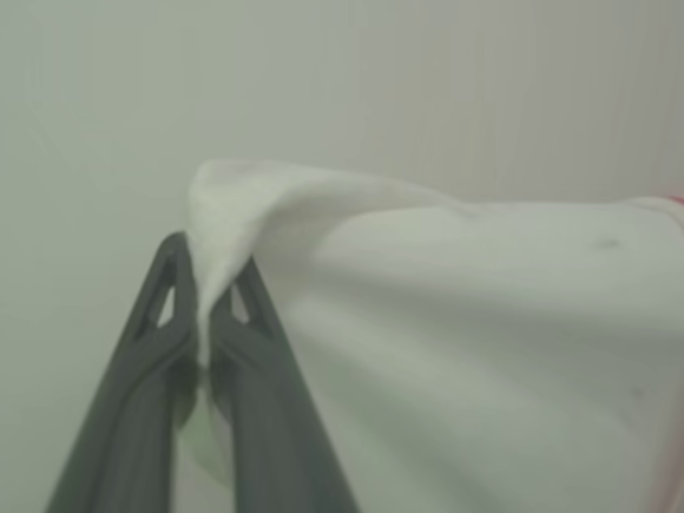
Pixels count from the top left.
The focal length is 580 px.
the spot at pixel (564, 39) observed depth:
36 centimetres
the spot at pixel (465, 38) distance from lens:
36 centimetres
the spot at pixel (632, 164) camera distance:
33 centimetres
